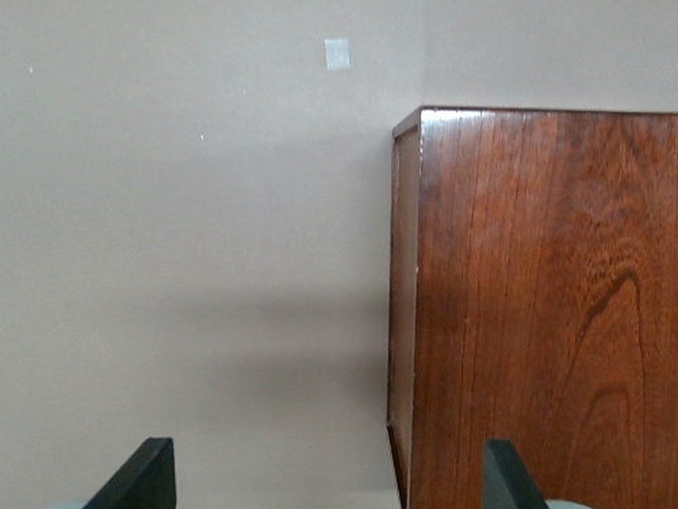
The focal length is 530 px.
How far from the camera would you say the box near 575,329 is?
around 14.9 inches

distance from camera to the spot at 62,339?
around 23.4 inches

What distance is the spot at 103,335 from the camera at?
around 23.4 inches

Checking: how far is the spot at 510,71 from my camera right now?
around 21.7 inches

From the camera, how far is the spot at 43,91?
around 21.8 inches

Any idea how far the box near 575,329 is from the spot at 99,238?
around 19.0 inches

